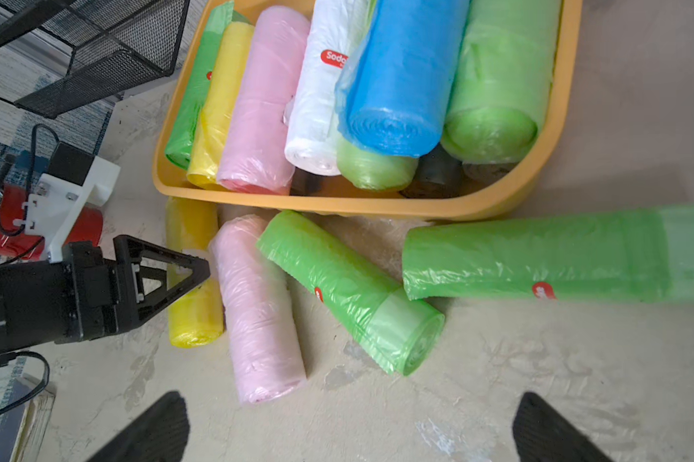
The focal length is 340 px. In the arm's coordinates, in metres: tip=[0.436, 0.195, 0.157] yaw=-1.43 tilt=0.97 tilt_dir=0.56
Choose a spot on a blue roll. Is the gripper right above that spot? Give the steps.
Blue roll: pixel (406, 44)
Going straight down, the gripper lands at: (467, 398)
Error right in the image ~ 0.020 m, ignoring height (the point only appears left of the landing spot because of the viewpoint)
Error up in the image ~ 0.136 m
Image right, in the arm's axes = (cos(yaw), sin(yaw)) = (cos(-1.43), sin(-1.43)) = (0.140, -0.990)
Image up, in the arm's axes = (-sin(yaw), cos(yaw)) = (0.990, 0.140)
Move = error right * image right + error up * image up = 0.020 * (0.140, -0.990) + 0.136 * (0.990, 0.140) = (0.137, -0.001) m
New position = tip + move = (0.436, 0.195) + (0.137, -0.001) = (0.573, 0.194) m
Distance to move = sqrt(0.137**2 + (-0.001)**2) = 0.137 m
Lined up (within 0.02 m)? 0.137 >= 0.02, so no
